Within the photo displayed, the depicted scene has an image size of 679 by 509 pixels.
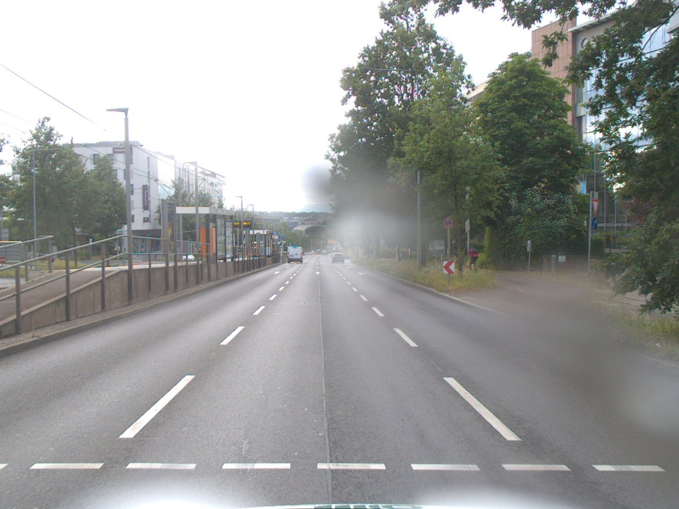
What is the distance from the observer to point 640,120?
12.6 m

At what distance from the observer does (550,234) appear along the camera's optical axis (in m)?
42.1

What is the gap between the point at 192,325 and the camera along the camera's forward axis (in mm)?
14734

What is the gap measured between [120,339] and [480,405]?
7368 mm

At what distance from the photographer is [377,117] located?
3774cm

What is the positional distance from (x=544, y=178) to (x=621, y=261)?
120ft

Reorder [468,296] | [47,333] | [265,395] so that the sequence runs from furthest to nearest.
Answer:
[468,296] > [47,333] > [265,395]

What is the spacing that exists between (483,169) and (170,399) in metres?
27.0

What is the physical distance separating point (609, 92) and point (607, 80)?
1.67 feet

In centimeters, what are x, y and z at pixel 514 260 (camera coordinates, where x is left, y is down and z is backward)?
(-1142, 35, -4479)

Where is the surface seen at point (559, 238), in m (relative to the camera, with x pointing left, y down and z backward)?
(-13.57, -0.92, -42.31)

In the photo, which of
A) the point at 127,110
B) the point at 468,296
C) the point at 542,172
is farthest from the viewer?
the point at 542,172

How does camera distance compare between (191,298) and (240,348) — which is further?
(191,298)

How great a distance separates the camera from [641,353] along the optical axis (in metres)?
10.6

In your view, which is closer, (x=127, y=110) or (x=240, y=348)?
(x=240, y=348)

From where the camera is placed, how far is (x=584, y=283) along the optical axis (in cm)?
3182

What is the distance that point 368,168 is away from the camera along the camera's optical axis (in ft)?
146

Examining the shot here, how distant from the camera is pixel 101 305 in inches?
647

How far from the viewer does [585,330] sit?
14.1 m

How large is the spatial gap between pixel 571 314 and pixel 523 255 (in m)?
25.1

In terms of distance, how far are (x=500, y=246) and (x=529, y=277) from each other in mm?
10360

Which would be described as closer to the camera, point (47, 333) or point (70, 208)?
point (47, 333)

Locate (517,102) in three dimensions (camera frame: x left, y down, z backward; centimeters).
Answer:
(-1124, -918, -4328)
